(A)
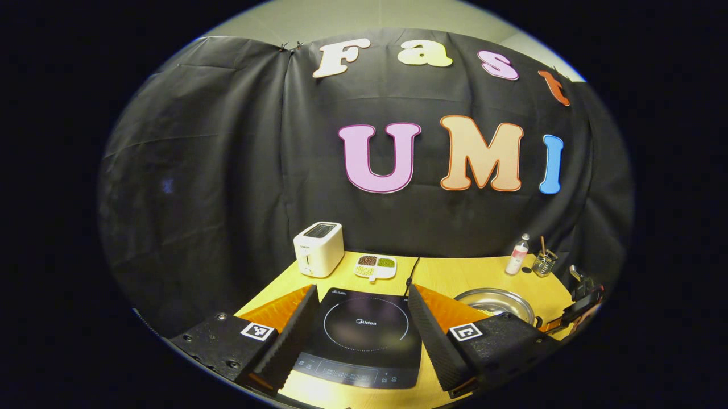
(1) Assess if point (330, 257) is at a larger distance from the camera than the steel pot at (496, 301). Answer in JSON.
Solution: {"estimate": true}
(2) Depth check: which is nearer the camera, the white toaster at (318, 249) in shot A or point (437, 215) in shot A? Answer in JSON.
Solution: {"estimate": "white toaster at (318, 249) in shot A"}
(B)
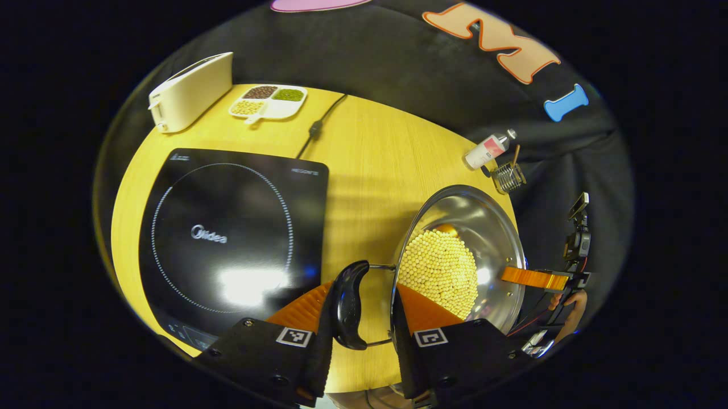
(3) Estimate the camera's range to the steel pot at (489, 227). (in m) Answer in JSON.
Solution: {"estimate_m": 0.212}
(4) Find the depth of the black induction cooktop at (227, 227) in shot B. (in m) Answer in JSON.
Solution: {"estimate_m": 0.153}
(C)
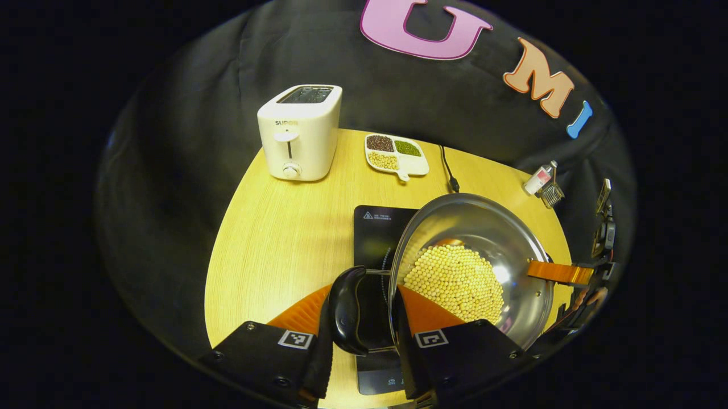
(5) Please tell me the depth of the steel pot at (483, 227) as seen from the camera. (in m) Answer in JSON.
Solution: {"estimate_m": 0.209}
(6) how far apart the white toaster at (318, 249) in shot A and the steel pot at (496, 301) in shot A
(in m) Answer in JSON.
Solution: {"estimate_m": 0.561}
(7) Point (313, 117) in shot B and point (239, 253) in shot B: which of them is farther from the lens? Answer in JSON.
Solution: {"estimate": "point (313, 117) in shot B"}
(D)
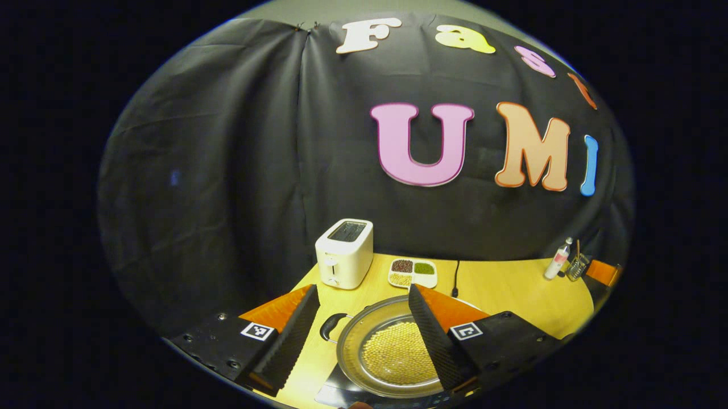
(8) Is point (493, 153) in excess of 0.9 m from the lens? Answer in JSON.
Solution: {"estimate": false}
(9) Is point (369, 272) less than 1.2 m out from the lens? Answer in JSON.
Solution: {"estimate": true}
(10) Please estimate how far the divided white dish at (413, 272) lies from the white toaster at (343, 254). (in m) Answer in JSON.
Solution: {"estimate_m": 0.244}
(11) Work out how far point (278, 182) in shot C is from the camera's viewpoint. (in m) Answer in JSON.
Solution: {"estimate_m": 0.314}
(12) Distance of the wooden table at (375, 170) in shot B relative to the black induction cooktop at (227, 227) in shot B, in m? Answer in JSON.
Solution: {"estimate_m": 0.242}
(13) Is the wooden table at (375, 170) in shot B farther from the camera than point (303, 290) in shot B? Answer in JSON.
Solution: {"estimate": true}
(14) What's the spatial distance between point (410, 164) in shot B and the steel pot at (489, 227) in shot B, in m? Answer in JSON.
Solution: {"estimate_m": 0.203}
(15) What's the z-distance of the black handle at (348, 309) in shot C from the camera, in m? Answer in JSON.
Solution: {"estimate_m": 0.098}
